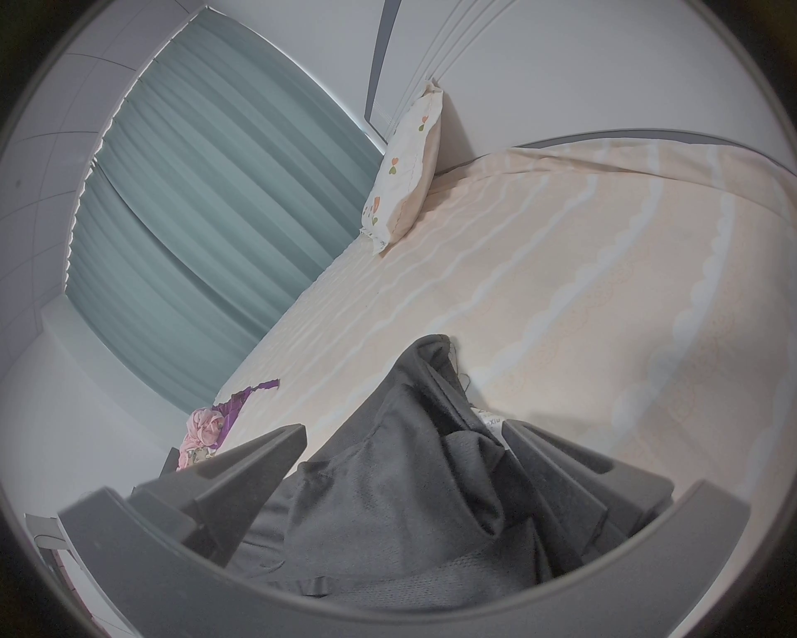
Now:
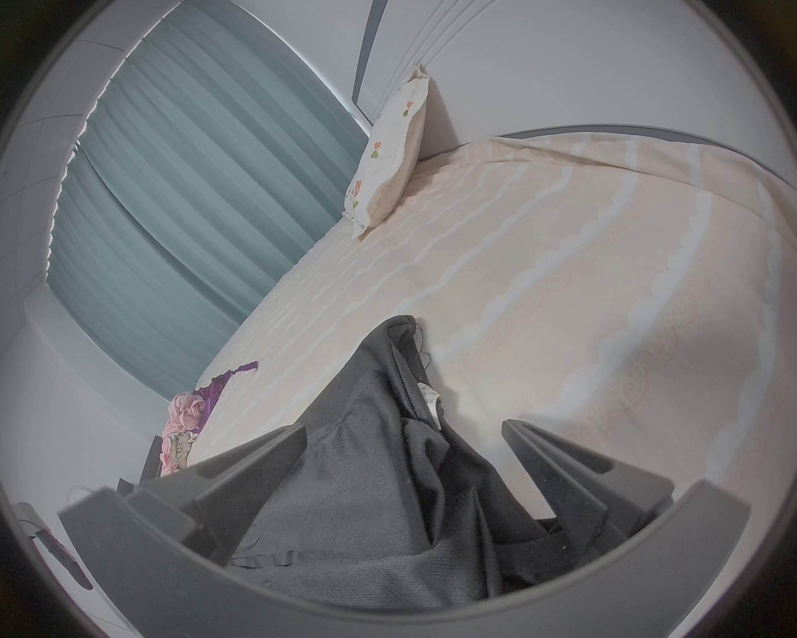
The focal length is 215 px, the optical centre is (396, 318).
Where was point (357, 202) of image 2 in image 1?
[377, 218]
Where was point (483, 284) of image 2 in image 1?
[521, 300]
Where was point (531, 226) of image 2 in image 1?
[563, 238]
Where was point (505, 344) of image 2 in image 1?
[552, 363]
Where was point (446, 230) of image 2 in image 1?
[473, 244]
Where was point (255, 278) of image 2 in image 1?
[274, 295]
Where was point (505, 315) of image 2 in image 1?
[548, 333]
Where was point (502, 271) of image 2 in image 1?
[540, 286]
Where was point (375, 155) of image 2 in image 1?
[393, 171]
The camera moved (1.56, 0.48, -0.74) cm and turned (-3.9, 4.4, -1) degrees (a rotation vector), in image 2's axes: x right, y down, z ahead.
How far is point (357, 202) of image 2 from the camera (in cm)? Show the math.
Same point in image 1: (377, 218)
Lens distortion: too large to triangulate
Depth ~ 51.6 cm
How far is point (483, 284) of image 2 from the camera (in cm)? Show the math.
Same point in image 1: (521, 300)
Lens distortion: too large to triangulate
Depth ~ 17.0 cm
